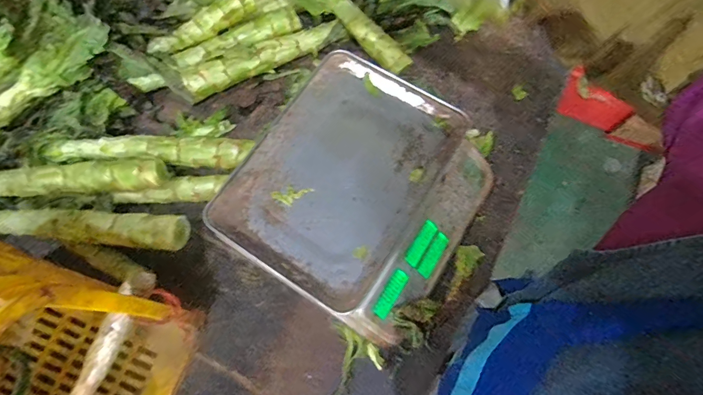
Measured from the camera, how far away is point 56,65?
24.25 inches

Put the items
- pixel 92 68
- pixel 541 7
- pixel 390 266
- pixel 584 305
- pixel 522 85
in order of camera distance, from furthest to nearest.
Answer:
pixel 522 85, pixel 92 68, pixel 390 266, pixel 541 7, pixel 584 305

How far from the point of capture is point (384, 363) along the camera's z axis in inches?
21.51

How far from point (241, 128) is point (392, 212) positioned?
1.101ft

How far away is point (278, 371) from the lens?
55.5 centimetres

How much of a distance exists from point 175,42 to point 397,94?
41.7 cm

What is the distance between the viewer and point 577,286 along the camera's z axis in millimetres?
291

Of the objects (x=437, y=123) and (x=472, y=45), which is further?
(x=472, y=45)

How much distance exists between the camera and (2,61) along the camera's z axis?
579mm

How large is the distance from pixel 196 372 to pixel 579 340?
501 mm

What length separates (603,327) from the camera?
0.24 meters

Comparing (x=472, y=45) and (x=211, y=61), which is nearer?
(x=211, y=61)

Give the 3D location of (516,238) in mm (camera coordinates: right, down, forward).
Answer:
(262, 65, 625)

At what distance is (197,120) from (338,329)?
0.43 meters

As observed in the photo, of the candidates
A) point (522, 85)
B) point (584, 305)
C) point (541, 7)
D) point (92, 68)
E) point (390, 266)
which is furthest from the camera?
point (522, 85)

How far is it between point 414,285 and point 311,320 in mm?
164

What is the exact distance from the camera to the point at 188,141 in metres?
0.63

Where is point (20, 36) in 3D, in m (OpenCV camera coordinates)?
(-0.488, -0.237, 0.567)

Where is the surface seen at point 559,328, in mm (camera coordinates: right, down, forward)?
(143, 90, 270)

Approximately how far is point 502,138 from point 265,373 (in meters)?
0.54

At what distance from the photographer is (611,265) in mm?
275

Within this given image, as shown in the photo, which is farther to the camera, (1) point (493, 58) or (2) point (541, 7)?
(1) point (493, 58)

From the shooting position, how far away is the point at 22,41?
571 millimetres
